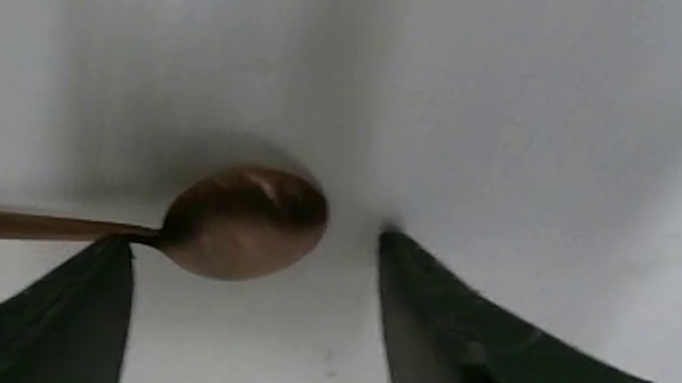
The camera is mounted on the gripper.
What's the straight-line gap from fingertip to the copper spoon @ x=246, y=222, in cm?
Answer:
1.3 cm
